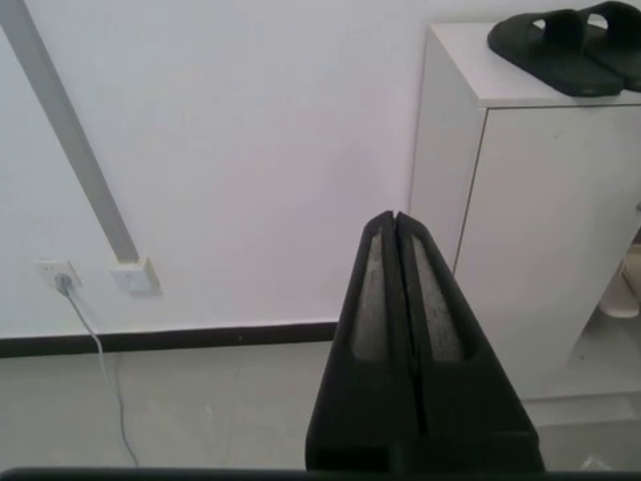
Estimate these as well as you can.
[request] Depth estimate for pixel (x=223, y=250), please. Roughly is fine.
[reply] 0.99 metres
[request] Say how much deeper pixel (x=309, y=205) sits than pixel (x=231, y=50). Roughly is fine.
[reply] 0.19 metres
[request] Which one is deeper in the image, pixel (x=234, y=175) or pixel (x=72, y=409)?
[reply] Pixel (x=72, y=409)
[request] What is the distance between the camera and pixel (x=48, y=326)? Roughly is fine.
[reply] 1.13 metres
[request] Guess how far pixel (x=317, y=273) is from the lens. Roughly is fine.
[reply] 1.05 metres
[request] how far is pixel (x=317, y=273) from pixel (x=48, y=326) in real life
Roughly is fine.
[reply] 0.69 metres
